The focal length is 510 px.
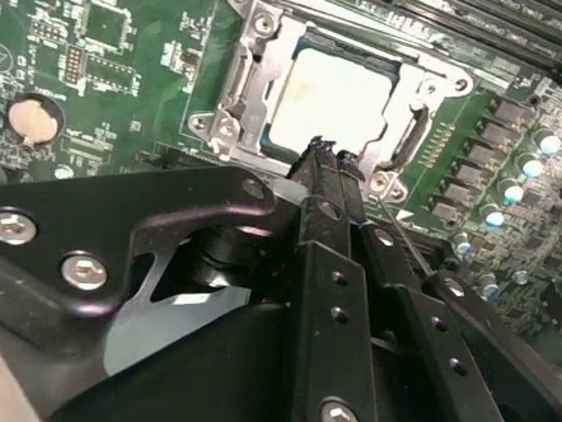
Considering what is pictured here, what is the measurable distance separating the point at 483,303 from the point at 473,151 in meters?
0.111

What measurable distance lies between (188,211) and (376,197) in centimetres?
14.9

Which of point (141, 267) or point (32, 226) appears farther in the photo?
point (141, 267)

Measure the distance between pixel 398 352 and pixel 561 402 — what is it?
31 mm

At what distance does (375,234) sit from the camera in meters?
0.125

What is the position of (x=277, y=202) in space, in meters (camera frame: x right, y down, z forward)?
(-0.001, -0.002, 0.119)

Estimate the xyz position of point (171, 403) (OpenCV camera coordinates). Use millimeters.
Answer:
(-14, 24, 63)

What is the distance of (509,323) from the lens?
273mm

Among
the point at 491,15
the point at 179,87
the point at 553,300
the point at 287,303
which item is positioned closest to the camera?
the point at 287,303

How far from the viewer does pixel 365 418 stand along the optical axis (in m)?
0.065

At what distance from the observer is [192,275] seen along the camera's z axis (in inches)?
4.25

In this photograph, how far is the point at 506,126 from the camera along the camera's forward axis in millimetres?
208

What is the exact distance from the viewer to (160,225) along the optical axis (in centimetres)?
8.8

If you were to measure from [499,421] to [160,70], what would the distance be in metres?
0.176

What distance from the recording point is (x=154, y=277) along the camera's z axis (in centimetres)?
9.6

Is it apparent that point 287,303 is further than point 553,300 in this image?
No

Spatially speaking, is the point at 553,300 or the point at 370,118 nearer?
the point at 370,118

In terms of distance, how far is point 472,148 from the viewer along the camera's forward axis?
0.210 m

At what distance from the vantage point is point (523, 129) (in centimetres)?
21.0

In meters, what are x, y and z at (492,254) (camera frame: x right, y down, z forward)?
(0.105, 0.022, 0.248)

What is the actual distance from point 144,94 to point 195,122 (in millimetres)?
24

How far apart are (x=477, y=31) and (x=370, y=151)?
61mm

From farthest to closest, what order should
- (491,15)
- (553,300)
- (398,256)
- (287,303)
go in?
1. (553,300)
2. (491,15)
3. (398,256)
4. (287,303)
